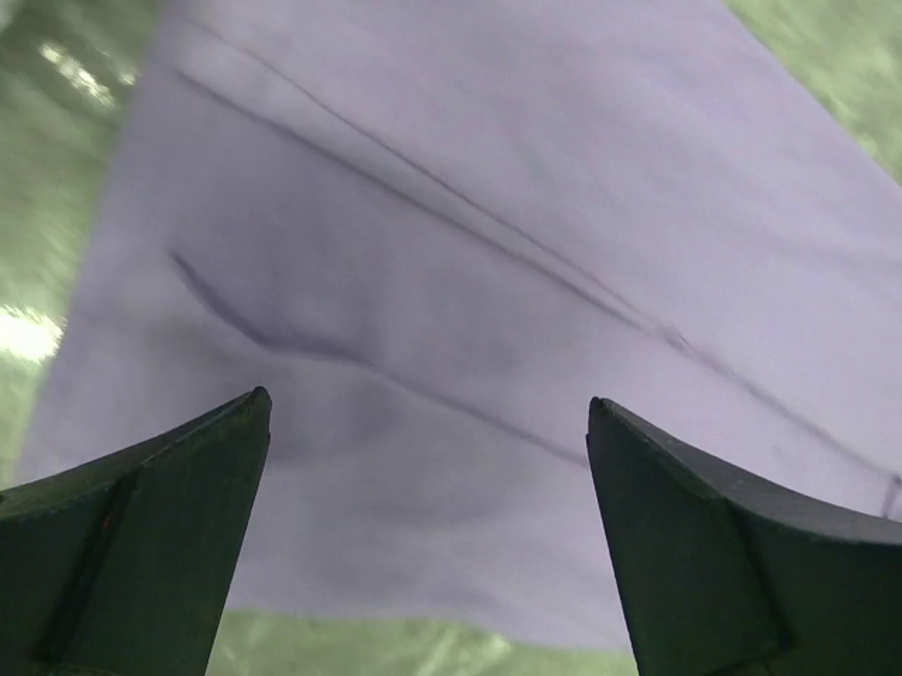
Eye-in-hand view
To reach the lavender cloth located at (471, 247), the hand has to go right.
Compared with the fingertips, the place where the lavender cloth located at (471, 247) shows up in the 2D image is higher.
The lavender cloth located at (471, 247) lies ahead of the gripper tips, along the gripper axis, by 66 millimetres.
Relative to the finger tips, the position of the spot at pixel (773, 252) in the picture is higher.
